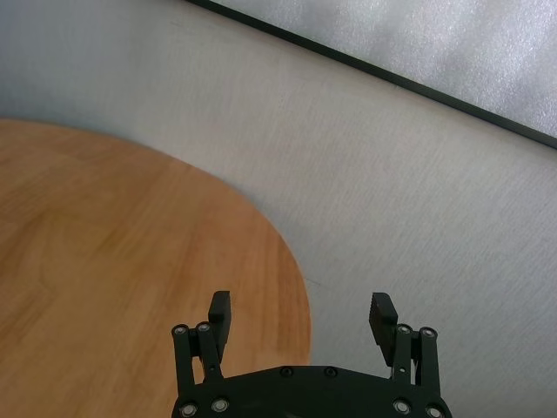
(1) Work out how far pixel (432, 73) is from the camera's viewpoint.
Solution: Along the camera's viewing axis, pixel (432, 73) is 42.9 centimeters out.
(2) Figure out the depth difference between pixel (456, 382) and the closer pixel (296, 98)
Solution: From the camera, pixel (456, 382) is more distant than pixel (296, 98) by 12.2 centimeters.
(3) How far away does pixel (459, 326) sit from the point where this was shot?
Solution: The distance between the lens and pixel (459, 326) is 58.1 centimeters.
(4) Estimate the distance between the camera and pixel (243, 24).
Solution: From the look of it, pixel (243, 24) is 48.4 centimeters from the camera.
